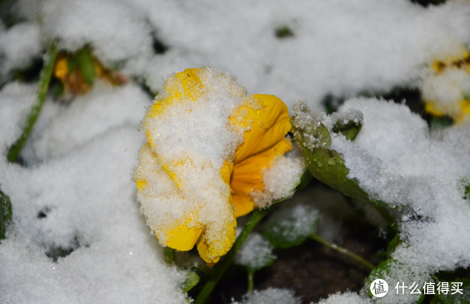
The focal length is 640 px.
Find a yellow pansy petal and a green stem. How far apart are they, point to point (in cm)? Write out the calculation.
Yellow pansy petal: pixel (253, 176), depth: about 17.7 cm
Green stem: pixel (36, 106), depth: about 21.1 cm
Difference across the image: about 7.4 cm
Depth difference = 21.1 - 17.7 = 3.4 cm
Straight-line distance = sqrt(difference across the image^2 + depth difference^2) = sqrt(7.4^2 + 3.4^2) = 8.1 cm
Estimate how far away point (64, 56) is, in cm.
21.4
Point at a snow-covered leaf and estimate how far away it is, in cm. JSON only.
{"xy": [291, 226], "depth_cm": 19.3}
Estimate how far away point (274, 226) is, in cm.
19.3
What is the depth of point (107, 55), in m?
0.216
